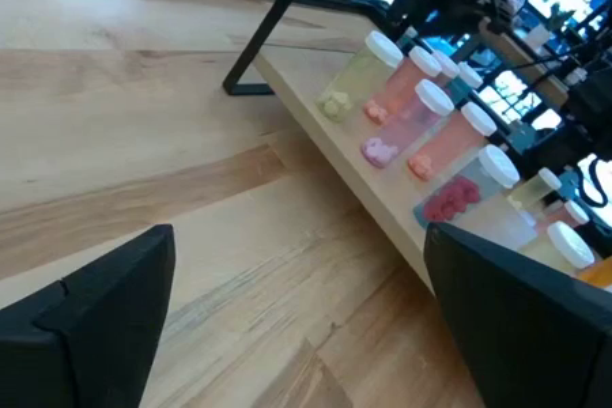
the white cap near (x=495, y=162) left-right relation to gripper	right
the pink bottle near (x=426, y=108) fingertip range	19.3 centimeters
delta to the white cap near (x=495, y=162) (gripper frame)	12.5 centimeters to the right, 2.8 centimeters down, 14.2 centimeters forward
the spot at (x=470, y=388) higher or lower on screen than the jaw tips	lower
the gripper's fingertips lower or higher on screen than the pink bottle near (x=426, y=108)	lower
